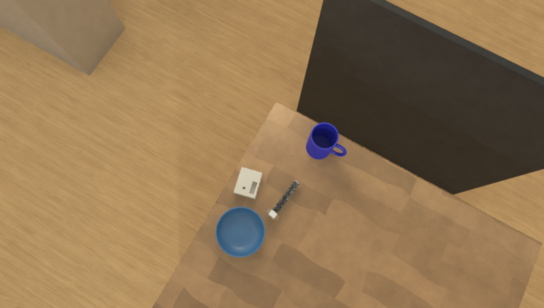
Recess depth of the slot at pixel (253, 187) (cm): 1.3 centimetres
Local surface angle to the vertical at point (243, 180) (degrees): 90°
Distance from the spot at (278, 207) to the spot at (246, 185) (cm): 10.2 centimetres
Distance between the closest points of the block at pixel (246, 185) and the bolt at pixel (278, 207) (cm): 4.5 centimetres
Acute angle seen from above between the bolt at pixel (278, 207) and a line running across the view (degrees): 53°
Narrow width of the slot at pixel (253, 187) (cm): 1.3 centimetres
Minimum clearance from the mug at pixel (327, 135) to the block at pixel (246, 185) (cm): 13.9 centimetres
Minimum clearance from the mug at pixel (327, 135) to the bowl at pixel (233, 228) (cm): 21.5 centimetres
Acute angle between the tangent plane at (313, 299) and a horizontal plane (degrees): 0°
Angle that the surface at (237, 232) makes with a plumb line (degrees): 90°
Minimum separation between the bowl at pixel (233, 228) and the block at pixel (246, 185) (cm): 3.1 centimetres
